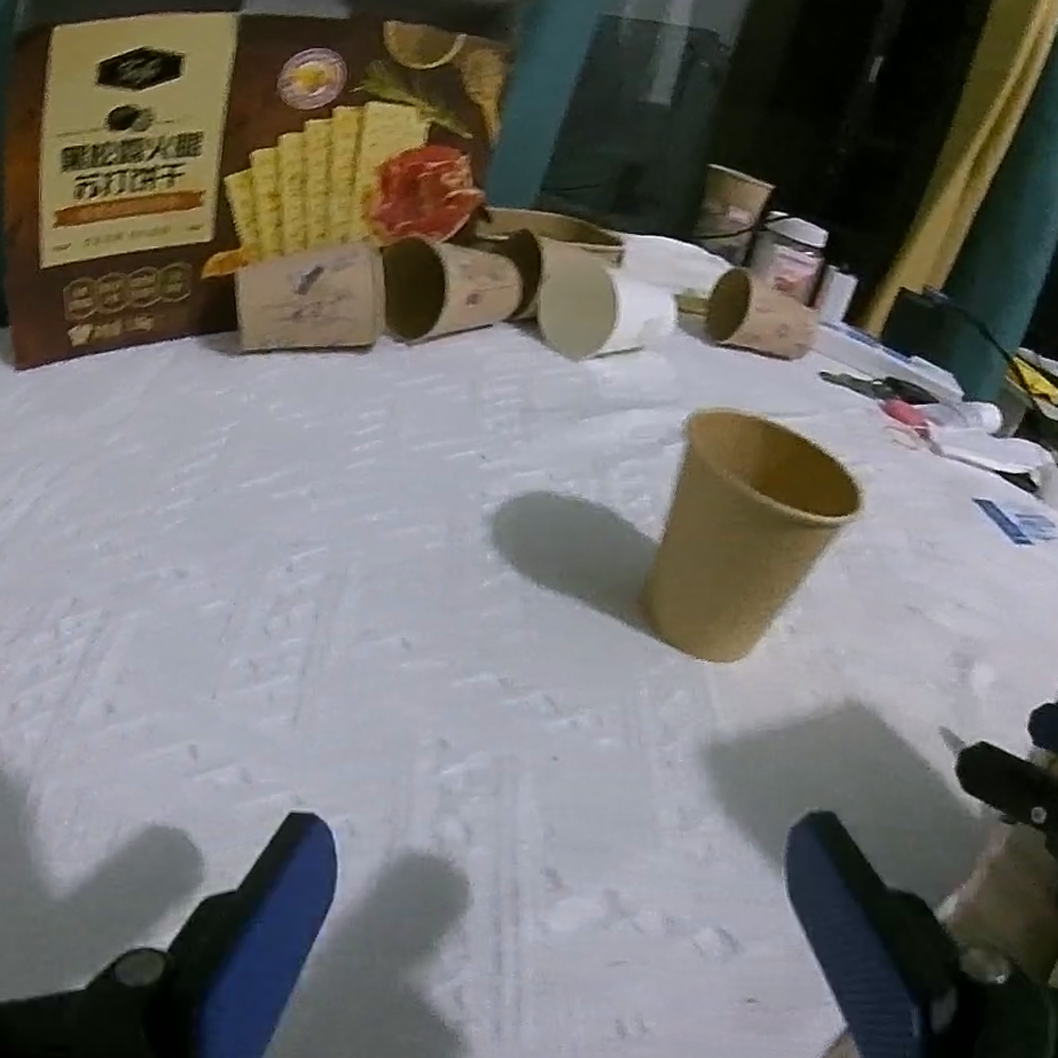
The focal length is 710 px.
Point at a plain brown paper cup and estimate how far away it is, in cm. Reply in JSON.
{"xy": [760, 501], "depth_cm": 21.6}
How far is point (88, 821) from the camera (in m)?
0.161
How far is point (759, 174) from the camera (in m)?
1.062
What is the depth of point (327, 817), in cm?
18.7
